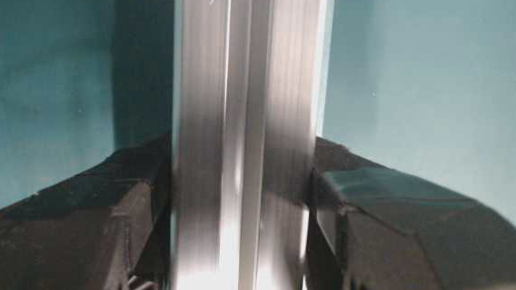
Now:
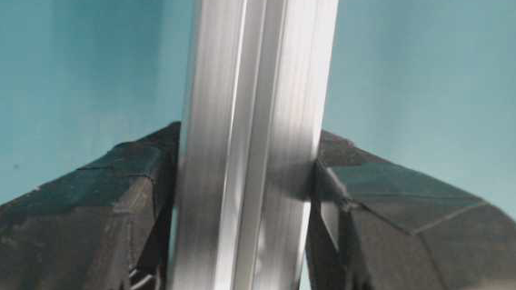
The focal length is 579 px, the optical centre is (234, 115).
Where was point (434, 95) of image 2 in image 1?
out of view
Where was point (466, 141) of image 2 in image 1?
out of view
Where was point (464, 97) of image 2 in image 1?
out of view
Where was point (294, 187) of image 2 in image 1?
moved
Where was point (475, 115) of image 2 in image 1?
out of view
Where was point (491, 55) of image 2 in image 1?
out of view
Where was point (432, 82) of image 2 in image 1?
out of view
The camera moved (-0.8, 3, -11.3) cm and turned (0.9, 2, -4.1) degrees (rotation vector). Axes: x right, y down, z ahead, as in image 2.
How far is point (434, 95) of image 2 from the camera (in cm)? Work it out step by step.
Match in image 1: out of view, so can't triangulate
Depth by eye: about 29.7 cm
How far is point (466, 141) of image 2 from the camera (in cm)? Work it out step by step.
Match in image 1: out of view, so can't triangulate
Depth by eye: about 30.3 cm
